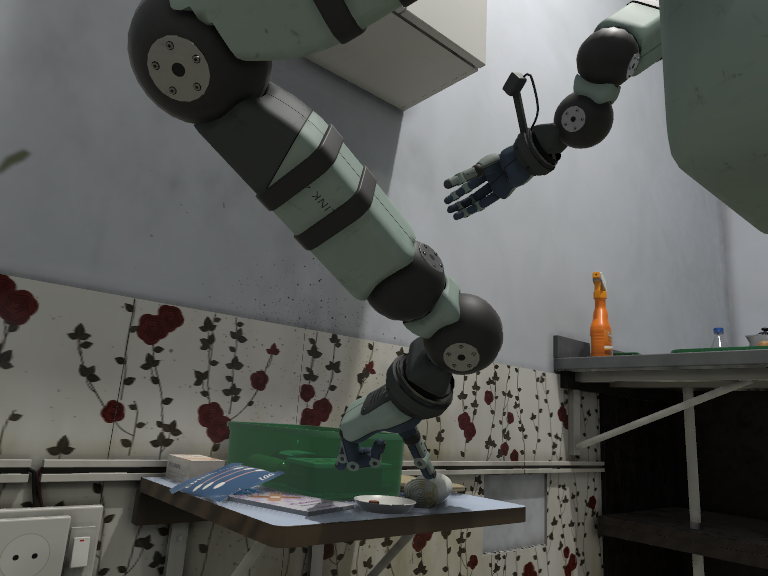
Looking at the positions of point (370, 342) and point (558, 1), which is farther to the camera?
point (558, 1)

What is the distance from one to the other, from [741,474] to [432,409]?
5.208 feet

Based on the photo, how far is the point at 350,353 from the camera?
1016 millimetres

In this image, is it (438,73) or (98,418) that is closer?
(98,418)

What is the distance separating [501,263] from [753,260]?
5.196ft

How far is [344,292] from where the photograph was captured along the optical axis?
40.74 inches

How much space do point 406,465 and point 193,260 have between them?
541 millimetres

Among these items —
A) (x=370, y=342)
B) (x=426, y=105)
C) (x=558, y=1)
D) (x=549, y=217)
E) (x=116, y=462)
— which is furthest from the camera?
(x=558, y=1)

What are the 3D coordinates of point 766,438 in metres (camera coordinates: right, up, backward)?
(1.104, -0.434, -1.613)

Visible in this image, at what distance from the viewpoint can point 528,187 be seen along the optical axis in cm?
148.4

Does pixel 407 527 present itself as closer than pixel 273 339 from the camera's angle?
Yes

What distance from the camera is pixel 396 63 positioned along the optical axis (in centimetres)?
104.5

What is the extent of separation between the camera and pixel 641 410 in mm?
1692

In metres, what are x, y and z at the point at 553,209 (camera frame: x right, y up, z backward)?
(0.470, 0.218, -1.551)

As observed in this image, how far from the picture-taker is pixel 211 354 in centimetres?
84.4

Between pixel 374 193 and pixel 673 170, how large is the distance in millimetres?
2105

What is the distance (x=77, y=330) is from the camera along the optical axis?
730 mm

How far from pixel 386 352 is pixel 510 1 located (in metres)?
1.089

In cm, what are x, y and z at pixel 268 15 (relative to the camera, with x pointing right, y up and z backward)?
(-6.7, 15.9, -32.6)

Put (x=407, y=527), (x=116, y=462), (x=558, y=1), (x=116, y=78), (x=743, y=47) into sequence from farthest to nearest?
(x=558, y=1) → (x=116, y=78) → (x=116, y=462) → (x=407, y=527) → (x=743, y=47)

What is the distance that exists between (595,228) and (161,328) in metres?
1.332

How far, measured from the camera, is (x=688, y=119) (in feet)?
1.122

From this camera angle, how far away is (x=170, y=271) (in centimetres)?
82.8
